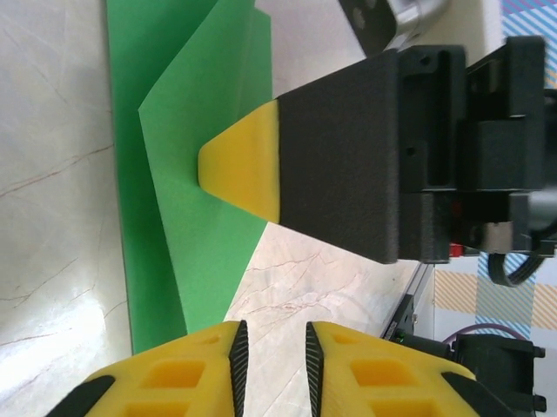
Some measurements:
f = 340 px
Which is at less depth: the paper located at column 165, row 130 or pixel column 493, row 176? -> Pixel column 493, row 176.
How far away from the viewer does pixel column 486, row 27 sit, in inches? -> 4.7 inches.
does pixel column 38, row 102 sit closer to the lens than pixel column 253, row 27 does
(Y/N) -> Y.
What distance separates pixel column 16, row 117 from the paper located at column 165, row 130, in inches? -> 1.7 inches.
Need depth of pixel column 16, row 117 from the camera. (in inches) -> 3.7 inches.
